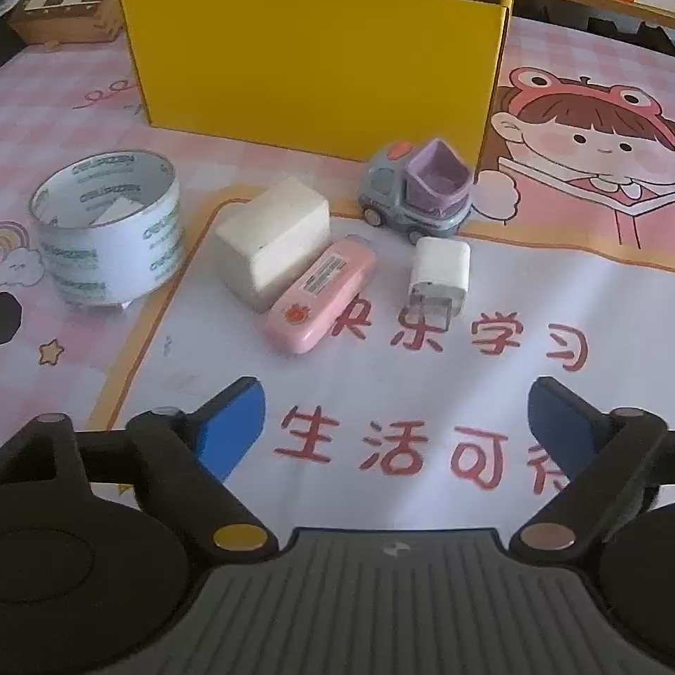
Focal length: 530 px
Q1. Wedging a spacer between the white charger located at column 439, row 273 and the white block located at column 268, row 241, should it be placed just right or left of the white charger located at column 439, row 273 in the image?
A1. left

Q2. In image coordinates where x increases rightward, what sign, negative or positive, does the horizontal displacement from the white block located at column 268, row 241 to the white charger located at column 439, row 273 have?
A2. positive

